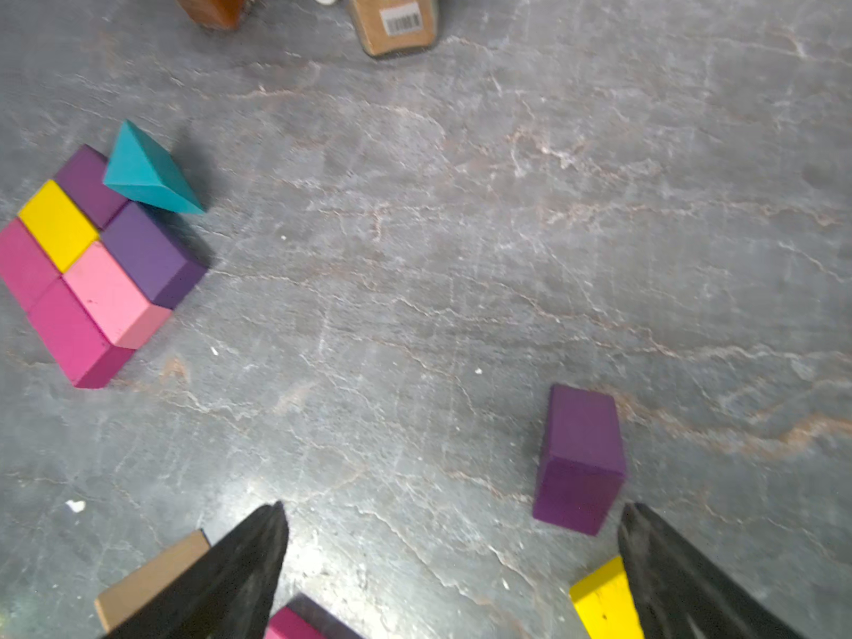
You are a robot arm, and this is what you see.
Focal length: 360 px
**Measured only along the gripper's pointing direction, how far away from the fingertips is the teal triangle, in centimetres? A rough figure will do.**
roughly 15 cm

**Measured only along the gripper's pointing direction, how far away from the fingertips is the yellow brick @ [54, 218], in centimetres? A rough figure will do.**
roughly 16 cm

**Measured only along the gripper's pointing direction, how far away from the fingertips is the purple block @ [582, 469], in centimetres? A rough figure will do.**
roughly 4 cm

